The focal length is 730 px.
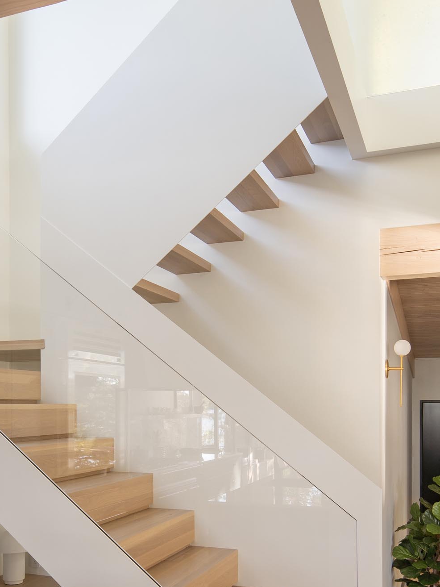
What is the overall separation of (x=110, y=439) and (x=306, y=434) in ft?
3.36

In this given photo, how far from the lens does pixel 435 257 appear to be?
13.1ft

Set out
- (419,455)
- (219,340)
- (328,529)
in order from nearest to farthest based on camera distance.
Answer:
(328,529)
(219,340)
(419,455)

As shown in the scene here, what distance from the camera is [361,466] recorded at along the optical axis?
410cm

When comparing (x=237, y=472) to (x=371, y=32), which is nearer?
(x=237, y=472)

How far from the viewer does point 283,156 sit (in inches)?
156

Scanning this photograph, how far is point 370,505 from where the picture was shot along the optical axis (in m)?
3.60

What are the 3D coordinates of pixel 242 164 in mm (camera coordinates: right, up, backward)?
(112, 649, -3665)

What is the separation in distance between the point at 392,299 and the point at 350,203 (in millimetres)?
793

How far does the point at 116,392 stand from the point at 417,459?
5874mm

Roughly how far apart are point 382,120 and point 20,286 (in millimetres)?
2161

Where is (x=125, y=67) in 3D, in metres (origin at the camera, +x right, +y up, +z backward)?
(-0.52, 1.24, -3.97)

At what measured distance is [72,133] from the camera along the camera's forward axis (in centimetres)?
426

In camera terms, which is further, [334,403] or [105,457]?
[334,403]

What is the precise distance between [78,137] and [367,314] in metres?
1.95

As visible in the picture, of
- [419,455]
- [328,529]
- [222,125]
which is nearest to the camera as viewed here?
[328,529]

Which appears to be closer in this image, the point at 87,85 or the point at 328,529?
the point at 328,529

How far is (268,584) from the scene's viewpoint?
2980 mm

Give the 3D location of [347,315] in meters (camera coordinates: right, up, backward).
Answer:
(0.73, -0.13, -4.20)

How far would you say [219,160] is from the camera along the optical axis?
3735 mm

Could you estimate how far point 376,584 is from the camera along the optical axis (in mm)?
3589

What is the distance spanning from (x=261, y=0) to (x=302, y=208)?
1241mm

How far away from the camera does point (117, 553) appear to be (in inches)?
110
